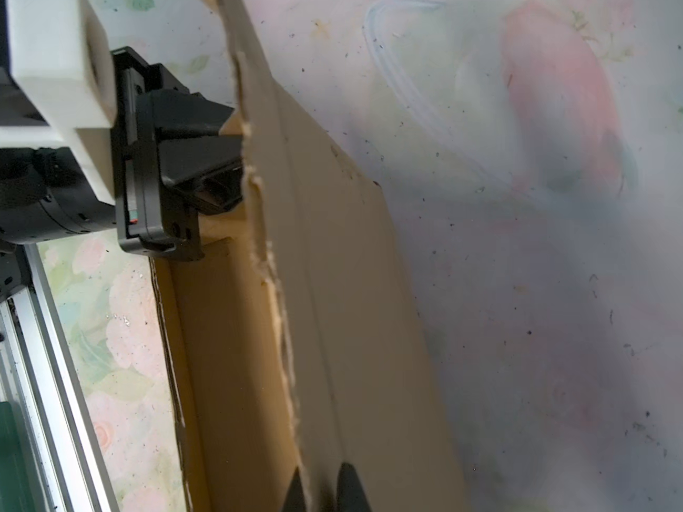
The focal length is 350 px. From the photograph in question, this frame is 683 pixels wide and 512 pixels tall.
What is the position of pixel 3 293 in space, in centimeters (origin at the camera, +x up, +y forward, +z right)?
(-3.8, 35.8, -36.4)

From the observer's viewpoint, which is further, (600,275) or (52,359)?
(52,359)

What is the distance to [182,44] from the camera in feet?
1.28

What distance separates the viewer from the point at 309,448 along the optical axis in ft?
0.25

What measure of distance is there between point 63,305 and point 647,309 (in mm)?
536

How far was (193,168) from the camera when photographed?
6.92 inches

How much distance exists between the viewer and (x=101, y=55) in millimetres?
119

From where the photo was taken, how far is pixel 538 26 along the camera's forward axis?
340 mm

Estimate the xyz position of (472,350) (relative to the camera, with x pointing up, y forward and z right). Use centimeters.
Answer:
(-7.4, 29.8, 10.7)

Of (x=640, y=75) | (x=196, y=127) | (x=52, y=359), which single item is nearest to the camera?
(x=196, y=127)

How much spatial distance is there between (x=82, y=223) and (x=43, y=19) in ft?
0.41

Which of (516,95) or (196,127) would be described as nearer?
(196,127)

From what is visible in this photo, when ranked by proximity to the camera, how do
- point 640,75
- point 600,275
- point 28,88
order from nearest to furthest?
1. point 28,88
2. point 600,275
3. point 640,75

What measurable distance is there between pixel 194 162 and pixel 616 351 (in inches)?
12.83

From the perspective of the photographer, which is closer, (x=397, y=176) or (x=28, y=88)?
(x=28, y=88)

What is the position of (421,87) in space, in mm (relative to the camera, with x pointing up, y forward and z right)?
(144, 344, 73)

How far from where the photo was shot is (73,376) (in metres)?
0.34

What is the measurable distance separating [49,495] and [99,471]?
0.06 metres

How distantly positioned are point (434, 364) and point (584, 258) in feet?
0.47

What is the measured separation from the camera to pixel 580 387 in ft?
0.93

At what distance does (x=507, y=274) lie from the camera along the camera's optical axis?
30.6cm

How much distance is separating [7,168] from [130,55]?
0.08 metres

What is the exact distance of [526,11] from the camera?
343mm
